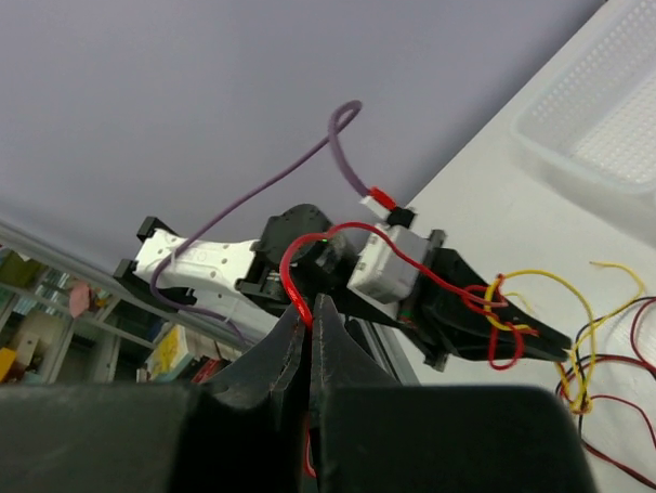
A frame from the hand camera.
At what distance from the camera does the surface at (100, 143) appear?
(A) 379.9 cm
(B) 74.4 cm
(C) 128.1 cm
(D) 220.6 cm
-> B
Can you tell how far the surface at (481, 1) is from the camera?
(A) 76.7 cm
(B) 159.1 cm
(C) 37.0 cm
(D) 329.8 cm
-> A
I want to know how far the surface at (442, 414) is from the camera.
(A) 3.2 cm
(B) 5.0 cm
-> A
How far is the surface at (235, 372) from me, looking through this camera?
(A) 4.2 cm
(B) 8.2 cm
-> B
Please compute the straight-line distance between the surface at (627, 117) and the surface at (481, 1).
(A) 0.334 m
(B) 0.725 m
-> A
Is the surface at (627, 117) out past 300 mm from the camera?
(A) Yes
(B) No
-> A
